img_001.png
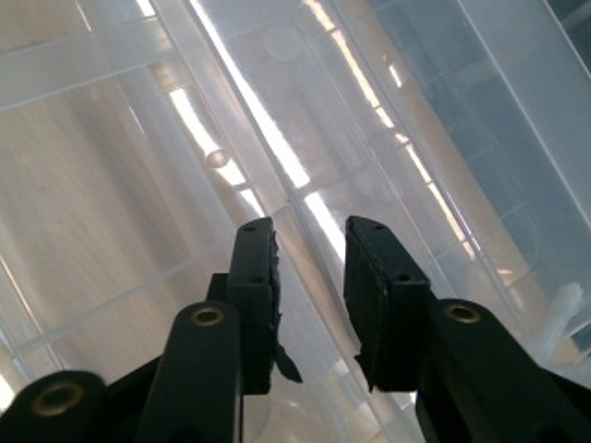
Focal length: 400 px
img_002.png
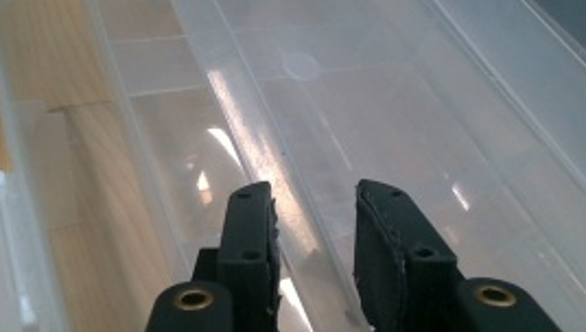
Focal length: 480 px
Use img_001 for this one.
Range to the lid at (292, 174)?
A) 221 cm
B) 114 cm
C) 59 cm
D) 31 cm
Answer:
D
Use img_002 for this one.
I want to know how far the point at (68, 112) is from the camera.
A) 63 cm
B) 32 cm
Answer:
B
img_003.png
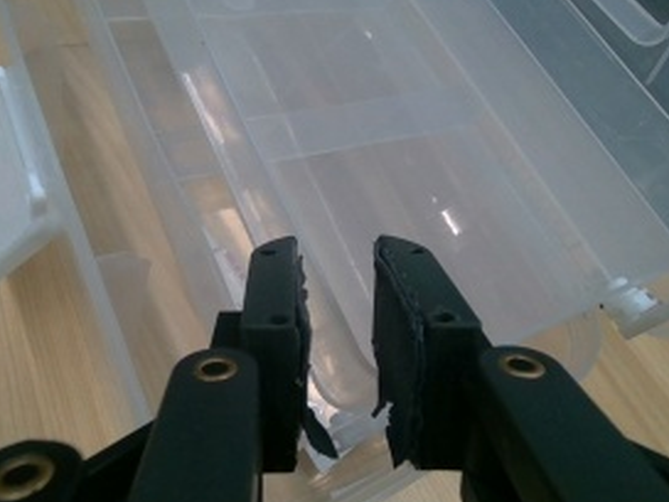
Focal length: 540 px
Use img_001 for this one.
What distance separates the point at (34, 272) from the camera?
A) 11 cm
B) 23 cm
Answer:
B
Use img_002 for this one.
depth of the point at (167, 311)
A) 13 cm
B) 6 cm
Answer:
B
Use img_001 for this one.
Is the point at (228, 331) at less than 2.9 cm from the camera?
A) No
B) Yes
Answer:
A
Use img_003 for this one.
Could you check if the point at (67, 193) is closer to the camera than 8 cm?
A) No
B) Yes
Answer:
A
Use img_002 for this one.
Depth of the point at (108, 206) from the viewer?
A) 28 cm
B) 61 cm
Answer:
A
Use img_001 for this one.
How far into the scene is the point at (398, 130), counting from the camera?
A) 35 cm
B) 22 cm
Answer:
A
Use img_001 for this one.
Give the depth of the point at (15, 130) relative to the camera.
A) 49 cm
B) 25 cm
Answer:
B
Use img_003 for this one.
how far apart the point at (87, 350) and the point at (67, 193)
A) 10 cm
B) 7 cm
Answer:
A
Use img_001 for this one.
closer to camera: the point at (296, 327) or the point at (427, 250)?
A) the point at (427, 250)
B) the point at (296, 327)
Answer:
B
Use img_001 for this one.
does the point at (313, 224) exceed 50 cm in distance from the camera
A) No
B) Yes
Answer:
A
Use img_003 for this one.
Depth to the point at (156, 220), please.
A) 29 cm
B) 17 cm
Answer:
A
